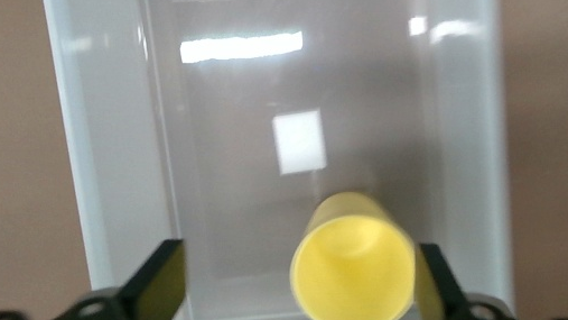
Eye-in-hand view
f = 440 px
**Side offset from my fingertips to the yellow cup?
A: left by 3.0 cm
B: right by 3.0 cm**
B

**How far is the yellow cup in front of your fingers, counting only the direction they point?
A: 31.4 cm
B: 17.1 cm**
B

